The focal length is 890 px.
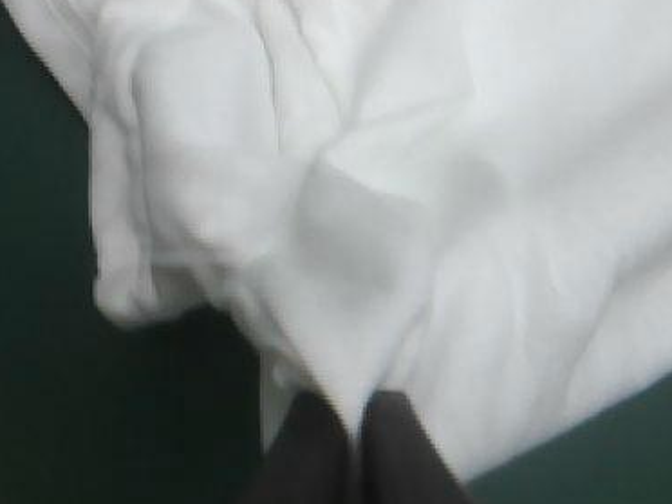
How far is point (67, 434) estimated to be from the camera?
0.840ft

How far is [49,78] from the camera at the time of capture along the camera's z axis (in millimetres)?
263

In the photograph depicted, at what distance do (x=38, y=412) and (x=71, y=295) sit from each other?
0.111 ft

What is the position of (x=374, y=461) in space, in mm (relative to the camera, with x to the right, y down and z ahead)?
(4, 23, 97)

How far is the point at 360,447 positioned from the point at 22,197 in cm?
18.6

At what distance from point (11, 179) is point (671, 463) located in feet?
0.69

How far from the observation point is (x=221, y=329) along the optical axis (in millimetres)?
260

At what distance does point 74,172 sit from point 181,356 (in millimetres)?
62

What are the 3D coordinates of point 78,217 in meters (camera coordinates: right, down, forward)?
(-0.075, -0.010, 0.261)

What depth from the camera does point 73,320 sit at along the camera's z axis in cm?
25.8

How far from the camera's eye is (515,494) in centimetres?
25.9

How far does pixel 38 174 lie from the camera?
26.1cm

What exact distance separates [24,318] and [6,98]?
0.211 ft

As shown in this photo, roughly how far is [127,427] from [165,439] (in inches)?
0.44

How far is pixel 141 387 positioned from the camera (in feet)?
0.85

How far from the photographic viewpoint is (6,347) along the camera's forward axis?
0.842 feet

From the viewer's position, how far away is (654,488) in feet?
0.86

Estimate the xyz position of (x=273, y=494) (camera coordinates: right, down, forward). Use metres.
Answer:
(-0.006, 0.024, 0.090)
